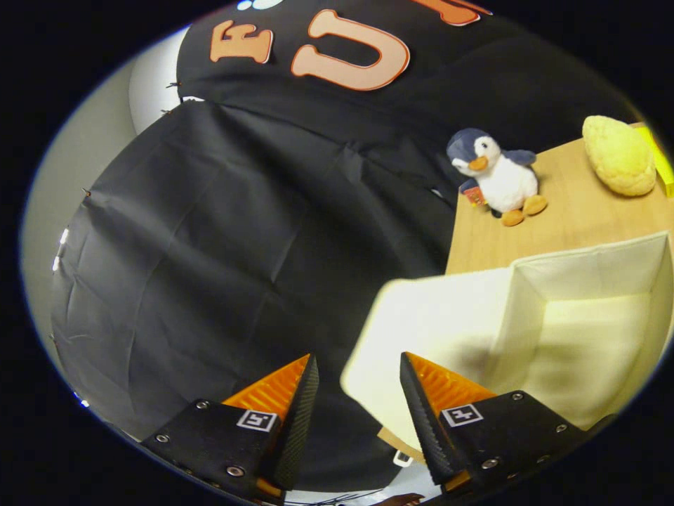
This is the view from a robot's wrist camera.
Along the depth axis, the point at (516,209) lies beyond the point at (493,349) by 19.2 centimeters.
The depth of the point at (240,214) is 72.5 centimeters.
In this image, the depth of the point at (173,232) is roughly 63.3 centimeters.
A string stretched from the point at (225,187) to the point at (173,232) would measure 25.6 centimeters.
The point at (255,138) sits 76.4 centimeters from the camera.
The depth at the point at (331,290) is 74.5 centimeters.
